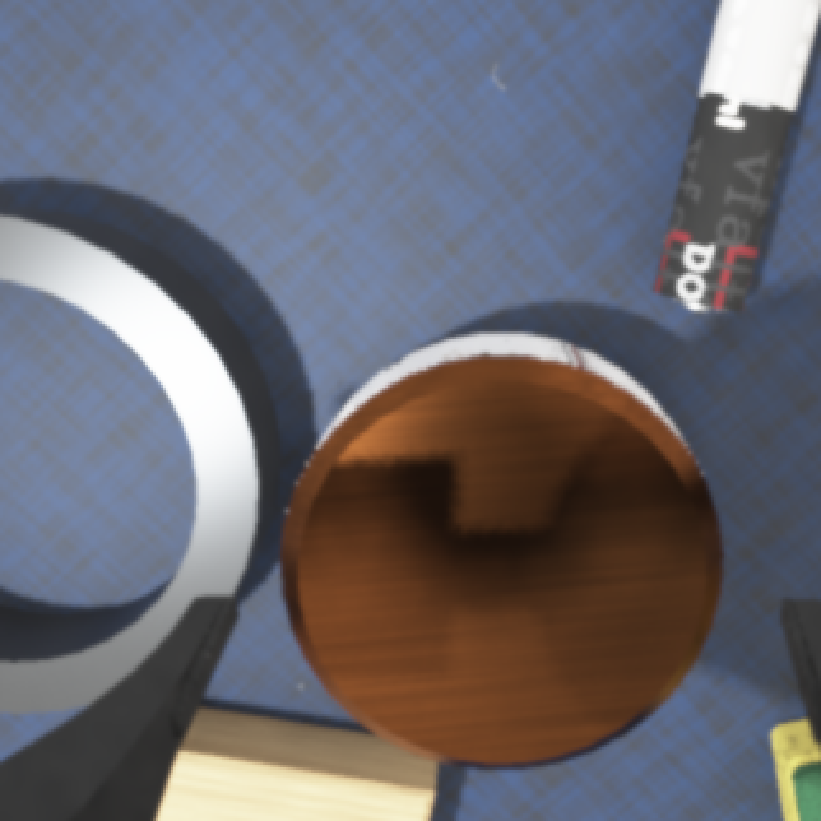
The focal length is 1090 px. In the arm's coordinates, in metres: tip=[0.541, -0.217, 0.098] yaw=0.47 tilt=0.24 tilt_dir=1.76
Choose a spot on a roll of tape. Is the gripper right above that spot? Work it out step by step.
Roll of tape: pixel (212, 396)
Where the gripper would land: (506, 543)
Gap right in the image ≈ -0.054 m
Gap up in the image ≈ 0.026 m
Image right, in the arm's axes = (cos(yaw), sin(yaw)) = (cos(0.47), sin(0.47)) = (0.892, 0.453)
Image up, in the arm's axes = (-sin(yaw), cos(yaw)) = (-0.453, 0.892)
Move = gap right × image right + gap up × image up = -0.054 × (0.892, 0.453) + 0.026 × (-0.453, 0.892) = (-0.060, -0.001) m
Goal = tip + move = (0.541, -0.217) + (-0.060, -0.001) = (0.481, -0.218) m
Distance to move = √((-0.060)² + (-0.001)²) = 0.060 m
Lined up (within 0.02 m)? 0.060 ≥ 0.02, so no
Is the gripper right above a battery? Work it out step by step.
Battery: pixel (740, 123)
Where the gripper would land: (506, 543)
Gap right in the image ≈ 0.045 m
Gap up in the image ≈ 0.075 m
Image right, in the arm's axes = (cos(yaw), sin(yaw)) = (cos(0.47), sin(0.47)) = (0.892, 0.453)
Image up, in the arm's axes = (-sin(yaw), cos(yaw)) = (-0.453, 0.892)
Move = gap right × image right + gap up × image up = 0.045 × (0.892, 0.453) + 0.075 × (-0.453, 0.892) = (0.006, 0.087) m
Goal = tip + move = (0.541, -0.217) + (0.006, 0.087) = (0.547, -0.130) m
Distance to move = √(0.006² + 0.087²) = 0.087 m
Lined up (within 0.02 m)? 0.087 ≥ 0.02, so no
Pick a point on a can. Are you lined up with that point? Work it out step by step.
Can: pixel (501, 554)
Where the gripper would land: (506, 543)
Gap right in the image ≈ -0.001 m
Gap up in the image ≈ -0.003 m
Image right, in the arm's axes = (cos(yaw), sin(yaw)) = (cos(0.47), sin(0.47)) = (0.892, 0.453)
Image up, in the arm's axes = (-sin(yaw), cos(yaw)) = (-0.453, 0.892)
Move = gap right × image right + gap up × image up = -0.001 × (0.892, 0.453) + (-0.003) × (-0.453, 0.892) = (0.000, -0.003) m
Goal = tip + move = (0.541, -0.217) + (0.000, -0.003) = (0.541, -0.220) m
Distance to move = √(0.000² + (-0.003)²) = 0.003 m
Lined up (within 0.02 m)? 0.003 < 0.02, so yes
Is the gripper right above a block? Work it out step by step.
Block: pixel (286, 794)
Where the gripper would land: (506, 543)
Gap right in the image ≈ -0.047 m
Gap up in the image ≈ -0.060 m
Image right, in the arm's axes = (cos(yaw), sin(yaw)) = (cos(0.47), sin(0.47)) = (0.892, 0.453)
Image up, in the arm's axes = (-sin(yaw), cos(yaw)) = (-0.453, 0.892)
Move = gap right × image right + gap up × image up = -0.047 × (0.892, 0.453) + (-0.060) × (-0.453, 0.892) = (-0.015, -0.075) m
Goal = tip + move = (0.541, -0.217) + (-0.015, -0.075) = (0.526, -0.292) m
Distance to move = √((-0.015)² + (-0.075)²) = 0.076 m
Lined up (within 0.02 m)? 0.076 ≥ 0.02, so no
